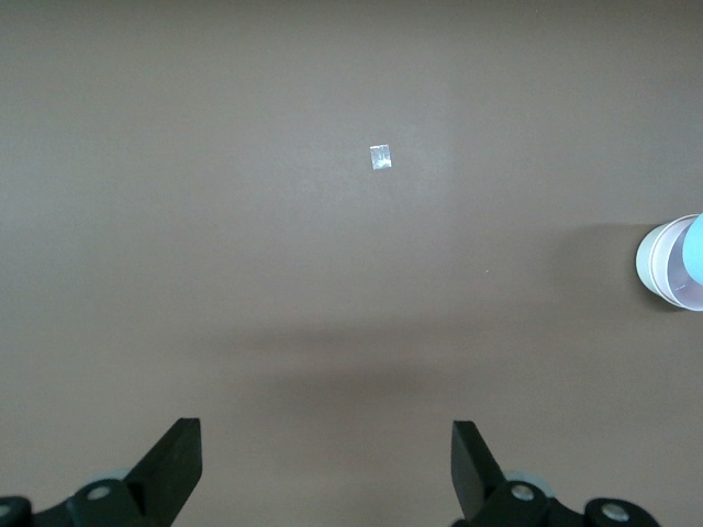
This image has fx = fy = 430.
measured depth of the small pale square scrap at pixel (380, 157): 22 in
measured depth of pixel (348, 320): 23 in
measured depth of pixel (656, 349): 23 in
measured depth of pixel (74, 440): 23 in
measured depth of pixel (123, 494): 4 in
measured depth of pixel (120, 202): 22 in
depth at pixel (125, 41): 21 in
true distance pixel (74, 440) to the small pale square scrap at pixel (380, 157): 23 in
